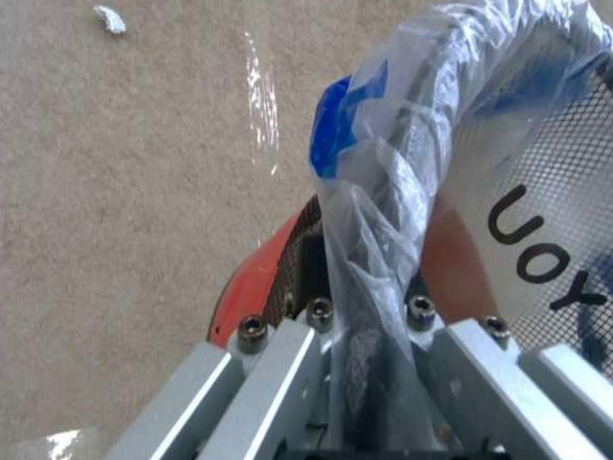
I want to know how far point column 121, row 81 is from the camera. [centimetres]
42.6 centimetres.
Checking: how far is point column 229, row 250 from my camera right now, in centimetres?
42.6 centimetres.
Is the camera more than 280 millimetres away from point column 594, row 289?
No.
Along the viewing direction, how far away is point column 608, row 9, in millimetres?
1111 millimetres.
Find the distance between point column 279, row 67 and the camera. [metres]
0.523 metres.
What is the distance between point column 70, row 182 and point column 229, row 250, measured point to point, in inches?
7.1 inches.
